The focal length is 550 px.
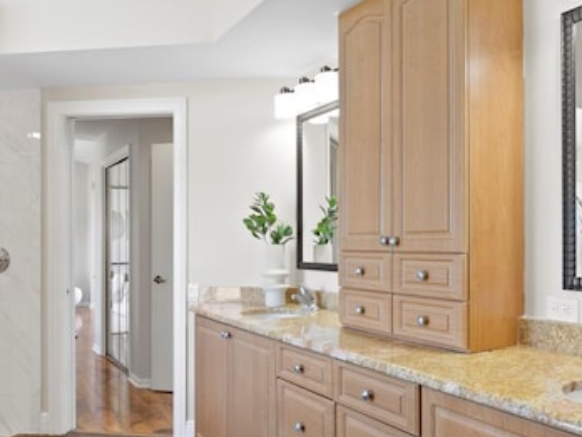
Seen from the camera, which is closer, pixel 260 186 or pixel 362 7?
pixel 362 7

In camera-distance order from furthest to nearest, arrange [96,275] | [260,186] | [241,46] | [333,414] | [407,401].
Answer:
[96,275]
[260,186]
[241,46]
[333,414]
[407,401]

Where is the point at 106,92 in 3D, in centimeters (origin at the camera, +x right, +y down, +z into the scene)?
(-118, -82, 395)

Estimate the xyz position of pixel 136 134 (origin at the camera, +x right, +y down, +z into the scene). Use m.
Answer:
(-1.29, -0.71, 5.12)

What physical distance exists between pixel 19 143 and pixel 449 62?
314 cm

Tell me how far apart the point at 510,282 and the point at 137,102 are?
2828mm

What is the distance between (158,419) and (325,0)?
3085mm

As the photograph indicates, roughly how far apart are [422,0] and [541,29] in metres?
0.44

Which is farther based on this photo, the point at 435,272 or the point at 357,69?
the point at 357,69

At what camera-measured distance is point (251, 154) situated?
142 inches

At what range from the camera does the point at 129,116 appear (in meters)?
3.97

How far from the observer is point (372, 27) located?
2.26 meters

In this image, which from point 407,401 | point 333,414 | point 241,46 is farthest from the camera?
point 241,46

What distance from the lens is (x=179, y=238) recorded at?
3.70 metres

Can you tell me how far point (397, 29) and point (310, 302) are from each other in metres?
1.56

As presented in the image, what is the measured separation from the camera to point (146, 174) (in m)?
5.03

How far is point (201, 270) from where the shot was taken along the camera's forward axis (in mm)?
3664

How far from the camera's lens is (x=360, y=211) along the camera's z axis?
232 cm

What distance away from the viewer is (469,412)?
1.42 metres

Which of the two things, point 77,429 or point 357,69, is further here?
point 77,429

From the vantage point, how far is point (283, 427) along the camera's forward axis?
2.32m

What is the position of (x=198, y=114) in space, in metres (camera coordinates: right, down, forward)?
(-0.57, -0.66, 3.73)

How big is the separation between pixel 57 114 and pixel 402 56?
8.90ft
